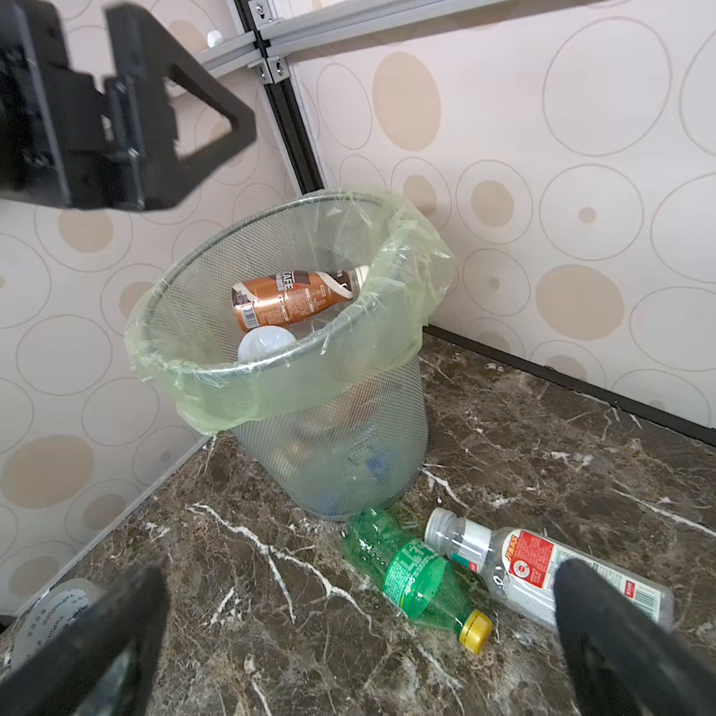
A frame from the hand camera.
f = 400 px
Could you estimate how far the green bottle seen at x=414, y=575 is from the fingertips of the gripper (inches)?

12.3 in away.

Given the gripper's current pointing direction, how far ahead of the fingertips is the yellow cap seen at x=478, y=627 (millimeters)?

149 mm forward.

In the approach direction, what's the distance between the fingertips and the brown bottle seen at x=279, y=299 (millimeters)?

372 mm ahead.

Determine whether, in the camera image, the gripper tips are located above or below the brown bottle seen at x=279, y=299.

The gripper tips appear below the brown bottle seen at x=279, y=299 in the camera image.

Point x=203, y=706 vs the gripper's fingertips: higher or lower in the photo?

In the photo, point x=203, y=706 appears lower than the gripper's fingertips.

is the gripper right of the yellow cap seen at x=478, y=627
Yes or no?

No

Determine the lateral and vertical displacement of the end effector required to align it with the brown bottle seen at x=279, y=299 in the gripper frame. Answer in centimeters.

It's 9.3 cm to the left and 6.3 cm down.

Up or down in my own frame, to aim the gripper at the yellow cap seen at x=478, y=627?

For pointing at the yellow cap seen at x=478, y=627, the required vertical shift in the gripper's frame is down.

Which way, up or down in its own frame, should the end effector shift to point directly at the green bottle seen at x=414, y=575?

Move down.

